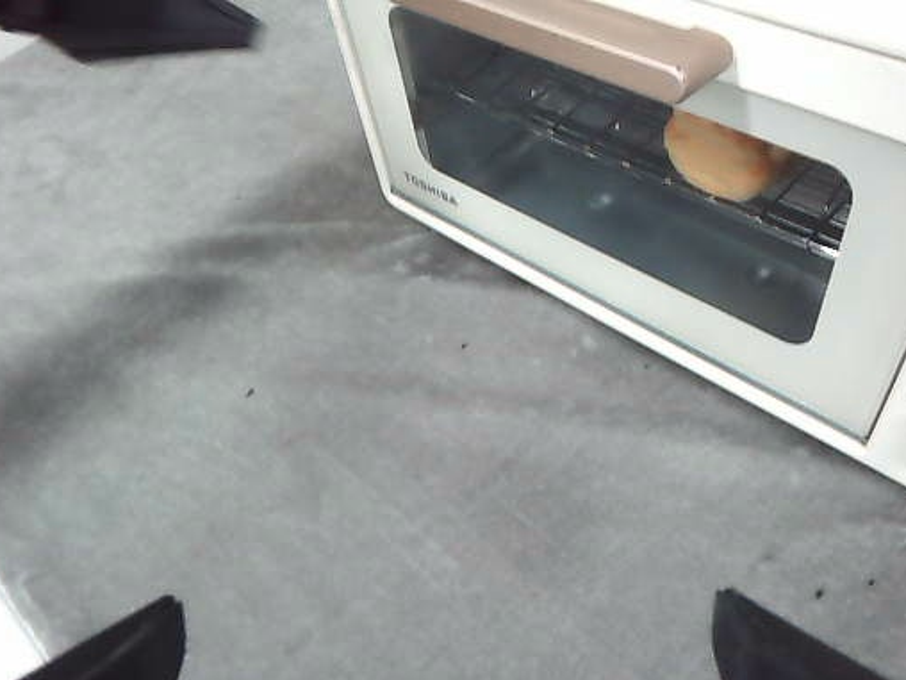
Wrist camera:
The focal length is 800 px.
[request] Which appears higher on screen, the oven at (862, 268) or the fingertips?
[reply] The oven at (862, 268)
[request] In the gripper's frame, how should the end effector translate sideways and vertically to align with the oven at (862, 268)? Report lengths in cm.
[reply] Right: 14.1 cm / up: 2.2 cm
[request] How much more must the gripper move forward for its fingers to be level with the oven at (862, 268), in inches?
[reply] 6.8 in
